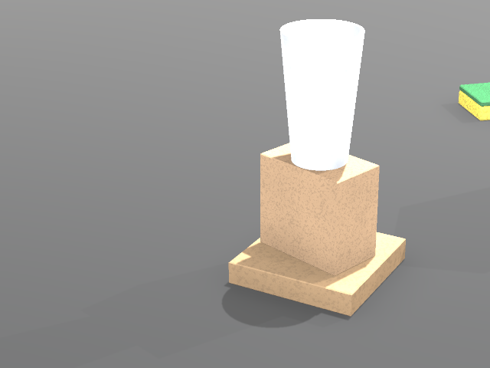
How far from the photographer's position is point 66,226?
1.002m

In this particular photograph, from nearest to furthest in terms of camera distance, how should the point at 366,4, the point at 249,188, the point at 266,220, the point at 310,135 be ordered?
1. the point at 310,135
2. the point at 266,220
3. the point at 249,188
4. the point at 366,4

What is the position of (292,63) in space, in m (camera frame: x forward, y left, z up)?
(0.822, -0.037, 0.093)

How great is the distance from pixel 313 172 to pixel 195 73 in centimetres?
60.5

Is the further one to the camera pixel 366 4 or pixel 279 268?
pixel 366 4

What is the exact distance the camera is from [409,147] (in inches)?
46.39

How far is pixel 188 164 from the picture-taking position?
44.84 inches

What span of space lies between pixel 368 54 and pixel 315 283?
0.710m

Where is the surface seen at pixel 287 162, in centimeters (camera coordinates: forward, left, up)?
(87.2, -3.5, 1.8)

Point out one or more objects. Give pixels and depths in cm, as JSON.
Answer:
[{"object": "cup", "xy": [321, 89], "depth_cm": 82.1}]

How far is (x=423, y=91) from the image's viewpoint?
135.3 cm

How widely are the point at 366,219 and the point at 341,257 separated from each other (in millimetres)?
39

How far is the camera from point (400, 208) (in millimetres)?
1032

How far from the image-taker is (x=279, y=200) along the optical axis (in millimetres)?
889

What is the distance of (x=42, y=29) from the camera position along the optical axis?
1.638 metres

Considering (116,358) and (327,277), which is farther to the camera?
(327,277)

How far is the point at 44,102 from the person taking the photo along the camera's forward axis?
1.327m

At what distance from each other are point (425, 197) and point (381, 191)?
0.044 meters
